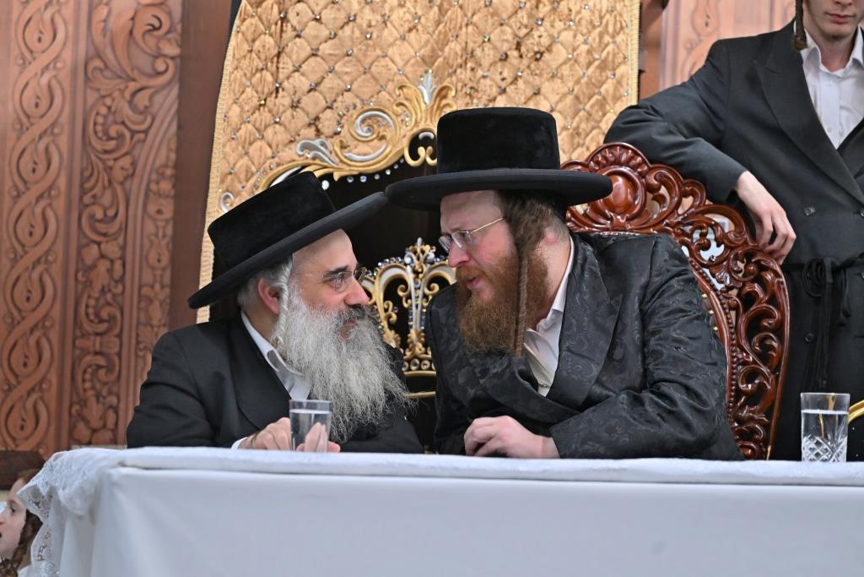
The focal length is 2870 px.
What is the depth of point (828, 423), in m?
4.377
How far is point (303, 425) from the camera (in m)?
4.481
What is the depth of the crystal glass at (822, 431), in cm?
441.4
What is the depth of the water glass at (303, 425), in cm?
451.5
